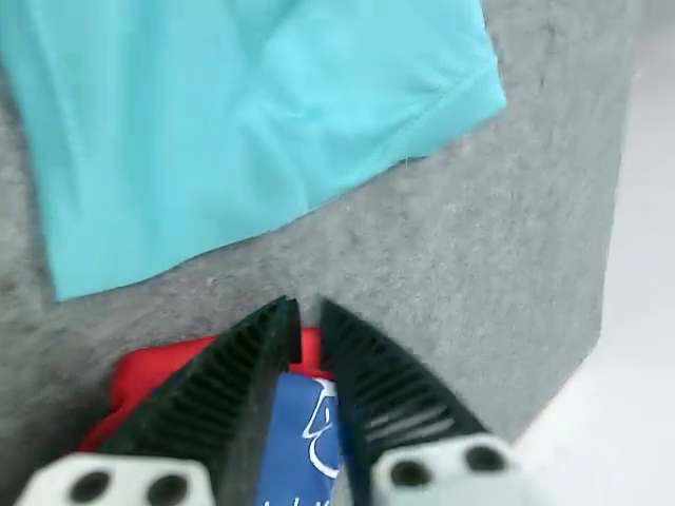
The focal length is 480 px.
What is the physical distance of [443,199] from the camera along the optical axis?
12.16 inches

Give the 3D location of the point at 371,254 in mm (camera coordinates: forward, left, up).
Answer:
(281, -23, -5)

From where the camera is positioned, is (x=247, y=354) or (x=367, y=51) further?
(x=367, y=51)

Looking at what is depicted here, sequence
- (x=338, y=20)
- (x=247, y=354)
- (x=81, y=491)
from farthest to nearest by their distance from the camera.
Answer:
1. (x=338, y=20)
2. (x=247, y=354)
3. (x=81, y=491)

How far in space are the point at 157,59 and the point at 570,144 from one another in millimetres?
346

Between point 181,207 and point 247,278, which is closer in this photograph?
point 181,207

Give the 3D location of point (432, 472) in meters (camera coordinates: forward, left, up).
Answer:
(0.074, -0.016, -0.035)

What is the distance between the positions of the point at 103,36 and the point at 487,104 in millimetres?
198

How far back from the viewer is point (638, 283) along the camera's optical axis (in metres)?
0.709

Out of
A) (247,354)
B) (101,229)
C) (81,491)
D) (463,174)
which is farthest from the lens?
(463,174)

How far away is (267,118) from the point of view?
20.5 cm

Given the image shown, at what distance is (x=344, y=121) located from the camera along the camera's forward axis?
0.224 m

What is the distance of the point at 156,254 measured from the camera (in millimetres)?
190

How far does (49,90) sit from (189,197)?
0.059 m

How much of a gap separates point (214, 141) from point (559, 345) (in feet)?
1.551

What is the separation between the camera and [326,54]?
211 millimetres

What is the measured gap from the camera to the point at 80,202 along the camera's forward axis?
16.5 cm

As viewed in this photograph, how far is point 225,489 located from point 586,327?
0.584m

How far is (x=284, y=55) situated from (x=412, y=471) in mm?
173

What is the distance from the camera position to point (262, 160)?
0.686ft

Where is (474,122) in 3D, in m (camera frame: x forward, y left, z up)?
(0.275, -0.081, 0.071)

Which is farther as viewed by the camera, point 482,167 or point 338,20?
point 482,167

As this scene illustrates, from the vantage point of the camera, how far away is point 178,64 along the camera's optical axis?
176 millimetres
